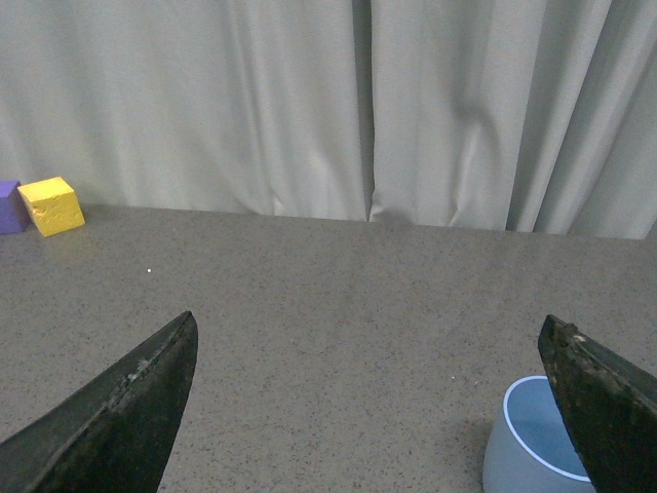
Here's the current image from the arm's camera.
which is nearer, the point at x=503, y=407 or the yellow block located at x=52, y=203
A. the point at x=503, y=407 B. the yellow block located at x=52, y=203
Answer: A
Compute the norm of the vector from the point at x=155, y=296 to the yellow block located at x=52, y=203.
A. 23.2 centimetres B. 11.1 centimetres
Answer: A
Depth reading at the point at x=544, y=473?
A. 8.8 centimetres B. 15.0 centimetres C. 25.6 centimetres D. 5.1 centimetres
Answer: C
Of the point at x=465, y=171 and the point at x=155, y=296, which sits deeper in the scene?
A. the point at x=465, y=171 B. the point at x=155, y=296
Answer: A
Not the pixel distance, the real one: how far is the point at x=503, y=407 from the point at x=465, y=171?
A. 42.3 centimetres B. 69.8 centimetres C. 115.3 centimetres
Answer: A
